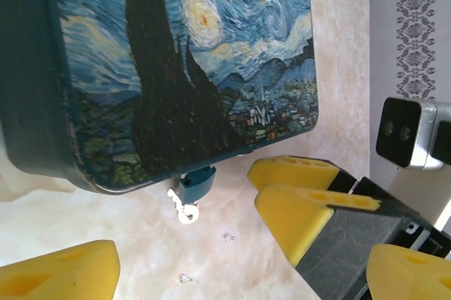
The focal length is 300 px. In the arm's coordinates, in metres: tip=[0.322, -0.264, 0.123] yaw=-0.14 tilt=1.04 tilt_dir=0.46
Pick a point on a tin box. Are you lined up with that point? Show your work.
Tin box: at (192, 60)
Going straight down, the gripper lands at: (73, 217)
Offset right in the picture ≈ 0.008 m
Offset up in the picture ≈ 0.071 m
Picture right, in the arm's axes = (cos(yaw), sin(yaw)) = (cos(-0.14), sin(-0.14)) = (0.990, -0.140)
Picture up, in the arm's axes = (-sin(yaw), cos(yaw)) = (0.140, 0.990)
Move = offset right × picture right + offset up × picture up = 0.008 × (0.990, -0.140) + 0.071 × (0.140, 0.990) = (0.018, 0.069) m
New position = tip + move = (0.322, -0.264) + (0.018, 0.069) = (0.340, -0.195) m
Length of the move = √(0.018² + 0.069²) = 0.071 m
Lined up (within 0.02 m)? 0.071 ≥ 0.02, so no
